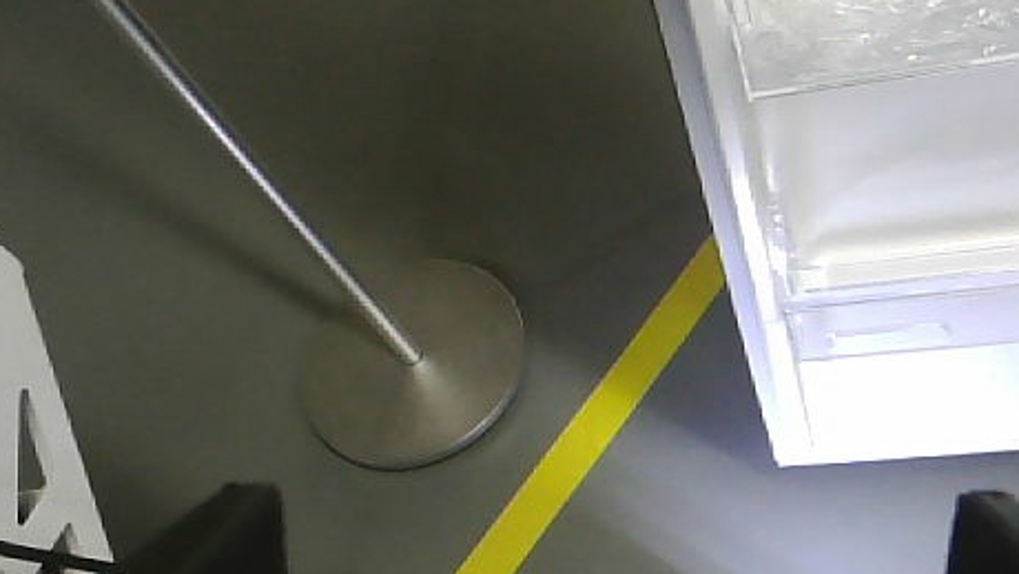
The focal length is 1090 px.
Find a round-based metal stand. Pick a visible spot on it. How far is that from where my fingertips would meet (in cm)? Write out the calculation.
Where the fingertips would meet: at (624, 573), depth ≈ 12.0 cm
Round-based metal stand: at (382, 411), depth ≈ 129.3 cm
Forward = object depth - fingertip depth = 129.3 - 12.0 = 117.3 cm
Right of the fingertips ≈ -28.6 cm
Down from the fingertips ≈ 10.0 cm
Total distance = √(forward² + right² + down²) = √(117.3² + (-28.6)² + 10.0²) = 121.1 cm
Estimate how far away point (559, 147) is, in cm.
148.3
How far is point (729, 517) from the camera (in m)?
1.143
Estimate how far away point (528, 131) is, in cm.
151.3
